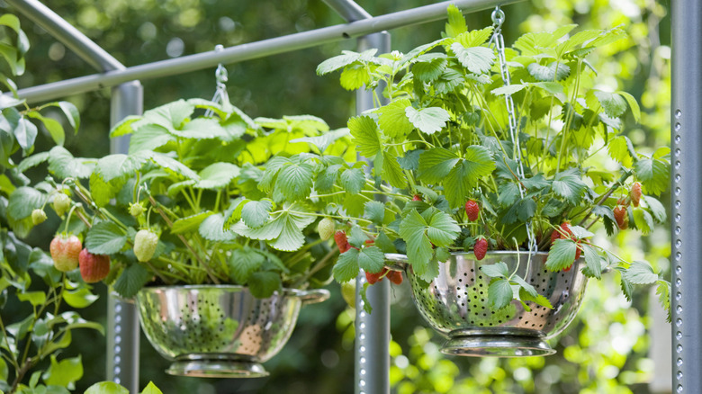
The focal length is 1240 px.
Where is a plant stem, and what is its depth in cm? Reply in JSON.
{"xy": [184, 241], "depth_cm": 186.1}
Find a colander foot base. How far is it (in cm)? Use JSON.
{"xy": [497, 345], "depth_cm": 160.4}
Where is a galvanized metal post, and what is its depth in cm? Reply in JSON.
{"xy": [120, 308], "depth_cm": 214.4}
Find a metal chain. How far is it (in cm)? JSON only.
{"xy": [509, 110], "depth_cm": 166.3}
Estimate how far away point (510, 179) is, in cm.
160.4
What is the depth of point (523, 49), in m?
1.689
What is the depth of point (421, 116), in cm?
154.5
